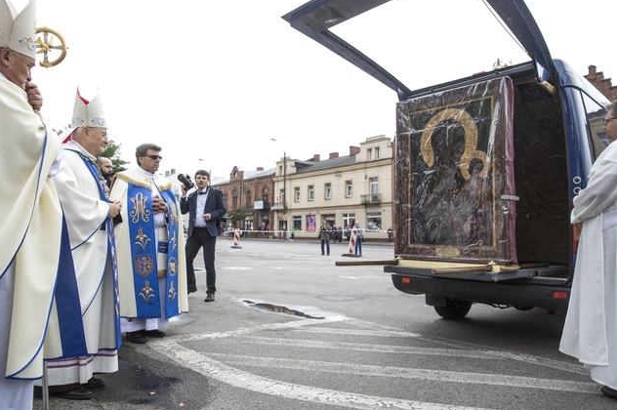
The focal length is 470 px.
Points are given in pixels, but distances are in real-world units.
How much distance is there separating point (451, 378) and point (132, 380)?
7.82ft

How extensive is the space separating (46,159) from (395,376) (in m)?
2.81

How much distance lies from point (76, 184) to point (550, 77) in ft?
13.7

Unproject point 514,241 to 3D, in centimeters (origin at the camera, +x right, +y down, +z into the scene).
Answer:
(198, 35, 450)

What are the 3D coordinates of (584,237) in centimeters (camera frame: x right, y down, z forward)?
(205, 24, 346)

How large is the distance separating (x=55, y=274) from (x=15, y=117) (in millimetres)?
698

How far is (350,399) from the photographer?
3079 mm

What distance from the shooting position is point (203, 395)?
313cm

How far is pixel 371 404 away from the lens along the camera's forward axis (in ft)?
9.82

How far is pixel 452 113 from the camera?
503 centimetres

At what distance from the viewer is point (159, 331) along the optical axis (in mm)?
4847

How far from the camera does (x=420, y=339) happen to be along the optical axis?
4.86 metres

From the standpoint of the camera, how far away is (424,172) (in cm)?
527

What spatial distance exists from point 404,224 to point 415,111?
1.30m

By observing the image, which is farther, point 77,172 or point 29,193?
point 77,172

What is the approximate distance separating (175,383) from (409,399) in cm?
165

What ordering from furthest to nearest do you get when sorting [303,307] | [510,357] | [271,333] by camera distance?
[303,307], [271,333], [510,357]

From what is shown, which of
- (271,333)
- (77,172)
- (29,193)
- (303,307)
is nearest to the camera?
(29,193)

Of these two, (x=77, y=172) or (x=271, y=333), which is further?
(x=271, y=333)

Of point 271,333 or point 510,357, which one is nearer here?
point 510,357

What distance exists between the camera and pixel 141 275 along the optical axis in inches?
178

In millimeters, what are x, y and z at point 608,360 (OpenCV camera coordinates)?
(2012, 1044, 3126)

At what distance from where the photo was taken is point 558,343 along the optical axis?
4.76 meters
